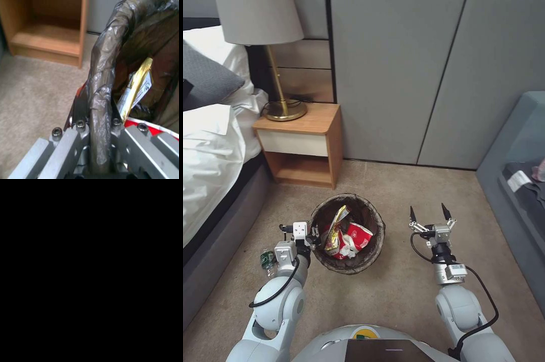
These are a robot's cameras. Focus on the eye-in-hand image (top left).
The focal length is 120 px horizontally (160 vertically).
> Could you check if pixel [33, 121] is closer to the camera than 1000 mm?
yep
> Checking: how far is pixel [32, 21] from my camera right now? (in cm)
approximately 79.4 cm
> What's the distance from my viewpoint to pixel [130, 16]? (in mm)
approximately 133 mm
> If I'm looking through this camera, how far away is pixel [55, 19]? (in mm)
approximately 849 mm
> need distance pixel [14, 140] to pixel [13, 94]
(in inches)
approximately 7.1 in
